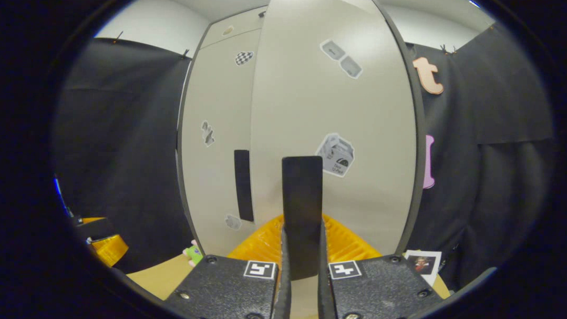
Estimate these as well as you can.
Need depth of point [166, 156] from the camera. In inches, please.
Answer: 32.2 inches
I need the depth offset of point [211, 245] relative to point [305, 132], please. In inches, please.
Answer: 6.3 inches
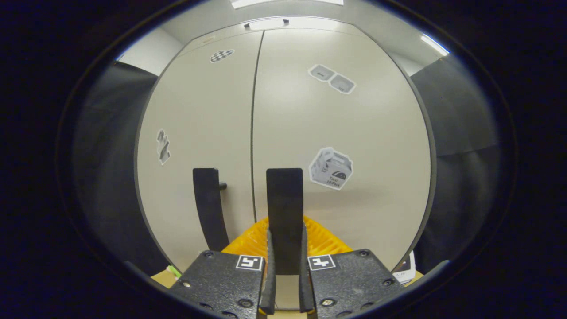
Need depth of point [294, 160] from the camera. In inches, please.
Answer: 5.4 inches
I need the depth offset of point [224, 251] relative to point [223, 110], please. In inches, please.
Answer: -2.9 inches
